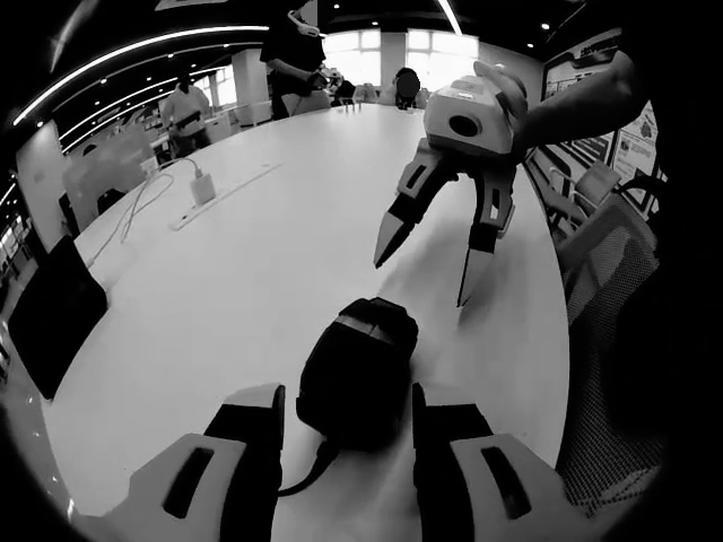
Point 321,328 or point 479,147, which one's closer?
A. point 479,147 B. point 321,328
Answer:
A
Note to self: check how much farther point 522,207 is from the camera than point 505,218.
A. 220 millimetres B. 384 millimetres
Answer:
A
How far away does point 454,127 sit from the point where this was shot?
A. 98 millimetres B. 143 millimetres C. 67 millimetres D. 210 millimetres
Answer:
B
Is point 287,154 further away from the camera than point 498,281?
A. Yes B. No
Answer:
A
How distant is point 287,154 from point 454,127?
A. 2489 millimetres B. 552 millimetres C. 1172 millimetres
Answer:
B
